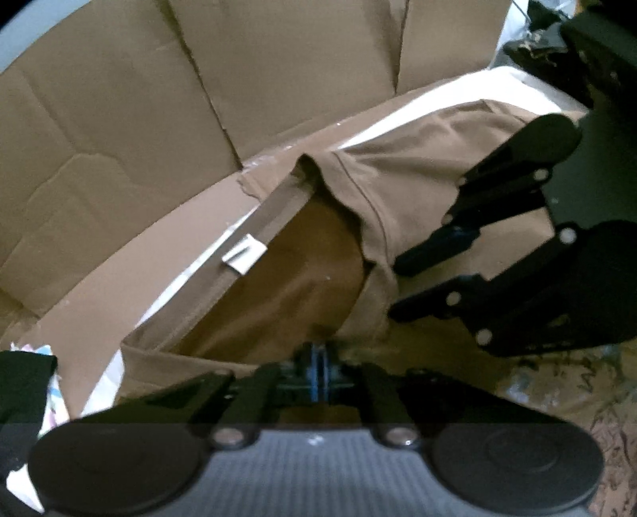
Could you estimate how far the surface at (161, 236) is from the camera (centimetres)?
26.0
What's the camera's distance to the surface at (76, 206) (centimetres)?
20.2
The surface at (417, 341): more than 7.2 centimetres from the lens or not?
Yes.
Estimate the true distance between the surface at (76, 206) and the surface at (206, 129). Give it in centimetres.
14.3
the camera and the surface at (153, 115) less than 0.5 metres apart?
Yes.
